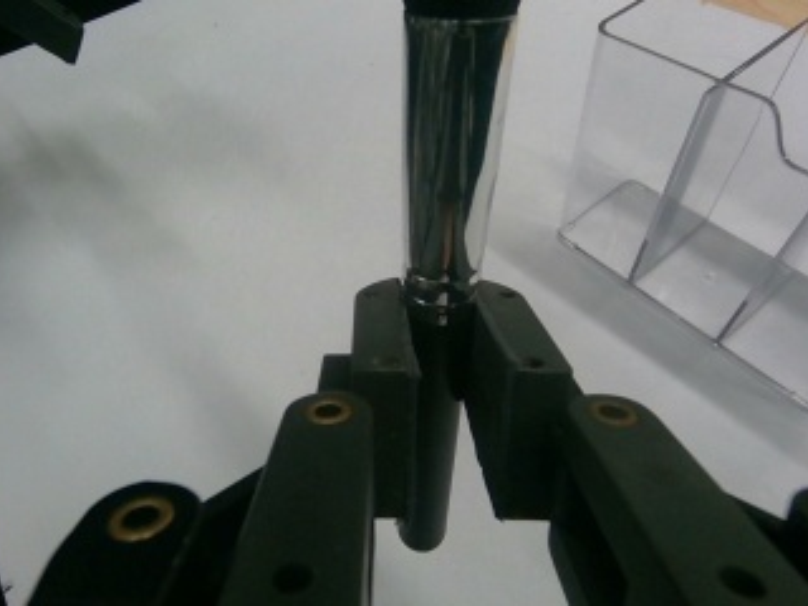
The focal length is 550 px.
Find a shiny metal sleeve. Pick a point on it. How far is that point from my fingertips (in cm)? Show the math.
Where the fingertips would meet: at (426, 334), depth ≈ 11.2 cm
Shiny metal sleeve: at (460, 51), depth ≈ 7.1 cm
Forward = object depth - fingertip depth = 7.1 - 11.2 = -4.1 cm
Right of the fingertips ≈ 0.1 cm
Down from the fingertips ≈ -3.9 cm
Total distance = √(forward² + right² + down²) = √((-4.1)² + 0.1² + (-3.9)²) = 5.7 cm
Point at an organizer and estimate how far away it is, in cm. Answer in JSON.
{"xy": [743, 195], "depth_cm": 17.2}
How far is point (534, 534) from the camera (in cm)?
18.6
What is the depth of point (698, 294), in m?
0.213
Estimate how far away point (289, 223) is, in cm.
28.6
